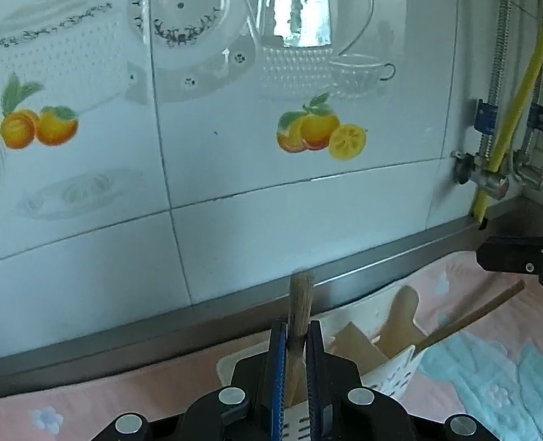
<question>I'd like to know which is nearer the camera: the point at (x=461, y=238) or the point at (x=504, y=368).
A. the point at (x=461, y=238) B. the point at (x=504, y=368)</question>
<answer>B.</answer>
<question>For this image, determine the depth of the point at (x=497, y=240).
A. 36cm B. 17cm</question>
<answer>B.</answer>
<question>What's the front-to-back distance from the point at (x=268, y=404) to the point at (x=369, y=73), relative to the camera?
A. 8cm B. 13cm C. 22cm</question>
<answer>C.</answer>
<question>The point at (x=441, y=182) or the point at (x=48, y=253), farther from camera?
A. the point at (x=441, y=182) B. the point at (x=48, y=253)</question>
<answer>A.</answer>
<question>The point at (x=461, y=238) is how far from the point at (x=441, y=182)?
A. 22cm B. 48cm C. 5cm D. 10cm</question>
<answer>D.</answer>
